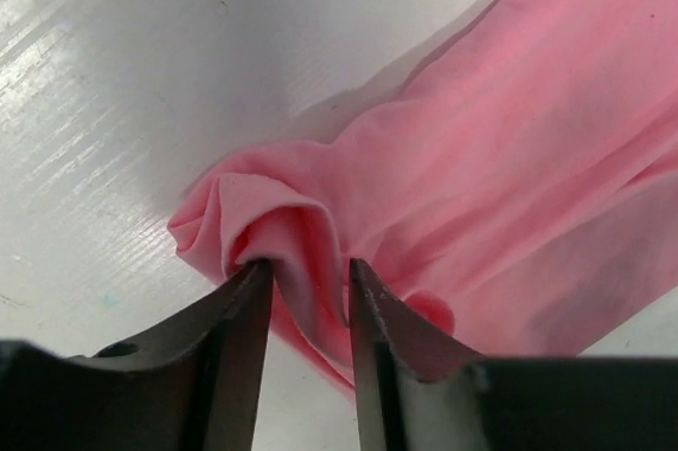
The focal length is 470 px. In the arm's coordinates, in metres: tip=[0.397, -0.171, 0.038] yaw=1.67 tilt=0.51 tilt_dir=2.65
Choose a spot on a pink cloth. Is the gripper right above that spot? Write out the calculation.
Pink cloth: pixel (525, 195)
Where the gripper would land: (307, 263)
Error right in the picture ≈ 0.095 m
Error up in the picture ≈ 0.005 m
Picture right, in the arm's axes = (cos(yaw), sin(yaw)) = (cos(1.67), sin(1.67)) = (-0.099, 0.995)
Picture up, in the arm's axes = (-sin(yaw), cos(yaw)) = (-0.995, -0.099)
Move = error right × picture right + error up × picture up = 0.095 × (-0.099, 0.995) + 0.005 × (-0.995, -0.099) = (-0.014, 0.094) m
New position = tip + move = (0.397, -0.171) + (-0.014, 0.094) = (0.383, -0.077) m
Distance to move = √((-0.014)² + 0.094²) = 0.095 m
Lined up (within 0.02 m)? 0.095 ≥ 0.02, so no
